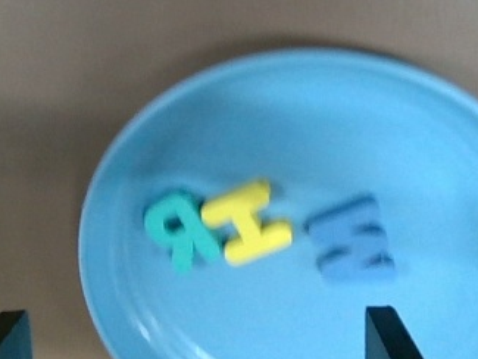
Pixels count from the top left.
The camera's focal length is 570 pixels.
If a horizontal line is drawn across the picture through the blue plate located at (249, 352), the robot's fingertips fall above it.
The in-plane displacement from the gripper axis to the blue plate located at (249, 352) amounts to 2 cm to the right and 7 cm down.
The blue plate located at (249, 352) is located 12 cm from the end effector's fingertips.
